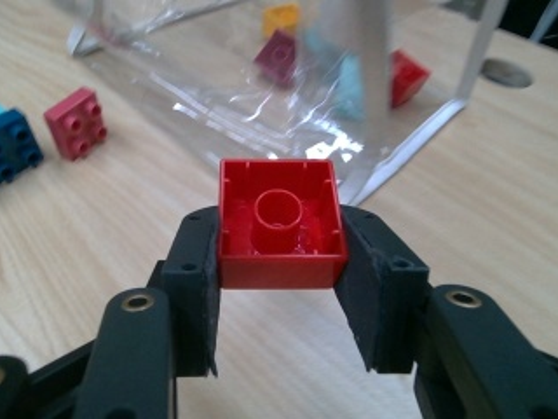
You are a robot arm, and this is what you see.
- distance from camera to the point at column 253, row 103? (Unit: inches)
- Approximately 10.7 in.
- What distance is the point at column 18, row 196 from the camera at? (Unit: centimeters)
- That's 19.4 cm.
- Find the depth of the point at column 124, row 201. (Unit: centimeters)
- The point at column 124, row 201 sits about 20.2 cm away.
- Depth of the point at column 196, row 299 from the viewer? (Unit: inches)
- The point at column 196, row 299 sits about 2.8 in away.
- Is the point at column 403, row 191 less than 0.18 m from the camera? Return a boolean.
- false
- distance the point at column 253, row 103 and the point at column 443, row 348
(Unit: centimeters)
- Somewhere around 23.4 cm.
